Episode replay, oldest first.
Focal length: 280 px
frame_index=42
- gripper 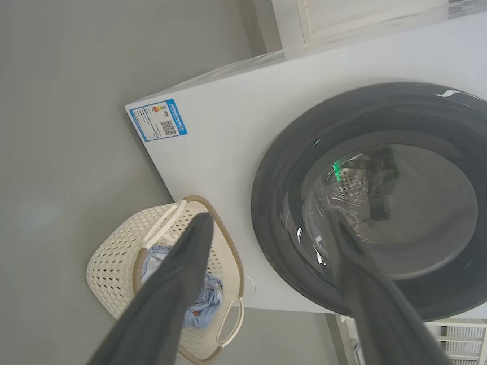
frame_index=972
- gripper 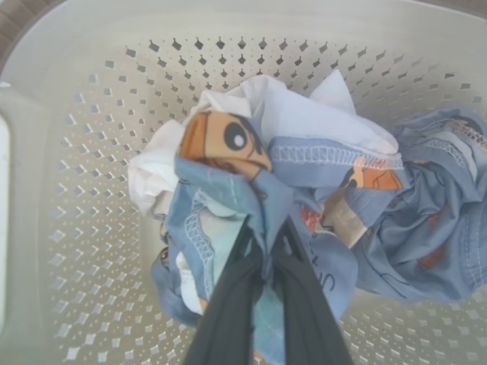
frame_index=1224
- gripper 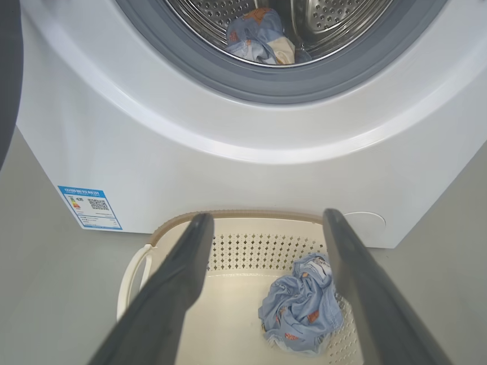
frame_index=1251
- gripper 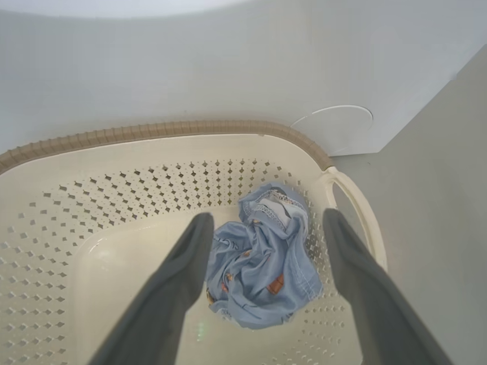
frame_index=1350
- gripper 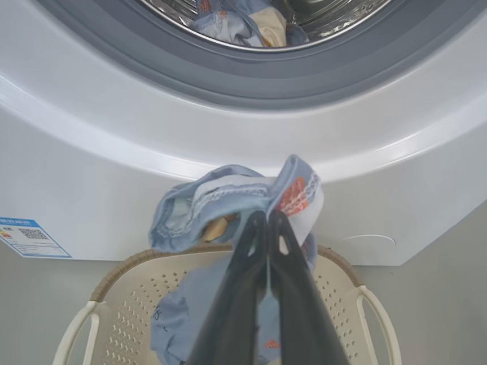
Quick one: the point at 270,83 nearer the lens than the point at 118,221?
Yes
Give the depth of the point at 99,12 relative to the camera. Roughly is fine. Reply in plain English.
The distance from the camera to the point at 99,12 is 173 millimeters.
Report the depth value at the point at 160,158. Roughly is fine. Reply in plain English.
Relative to the camera, the point at 160,158 sits at a depth of 257 millimeters.
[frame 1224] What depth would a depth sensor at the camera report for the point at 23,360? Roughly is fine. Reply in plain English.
The depth of the point at 23,360 is 399 millimeters.
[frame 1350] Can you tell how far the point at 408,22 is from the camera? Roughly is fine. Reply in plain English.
The distance between the lens and the point at 408,22 is 170 millimeters.
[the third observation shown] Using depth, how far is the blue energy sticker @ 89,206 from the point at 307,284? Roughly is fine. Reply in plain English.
The distance separating the blue energy sticker @ 89,206 and the point at 307,284 is roughly 351 millimeters.
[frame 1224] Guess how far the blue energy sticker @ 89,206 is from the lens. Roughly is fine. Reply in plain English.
From the look of it, the blue energy sticker @ 89,206 is 463 millimeters from the camera.
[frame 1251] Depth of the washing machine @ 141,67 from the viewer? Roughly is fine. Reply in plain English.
The washing machine @ 141,67 appears at a camera distance of 195 millimeters.
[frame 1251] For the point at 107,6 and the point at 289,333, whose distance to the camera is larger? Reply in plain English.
Comparing the point at 107,6 with the point at 289,333, the object at greater depth is the point at 289,333.
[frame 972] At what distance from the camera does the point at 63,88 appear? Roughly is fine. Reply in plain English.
Looking through the camera, the point at 63,88 is about 140 millimeters away.
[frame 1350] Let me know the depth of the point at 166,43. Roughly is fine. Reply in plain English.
The image puts the point at 166,43 at a depth of 197 millimeters.
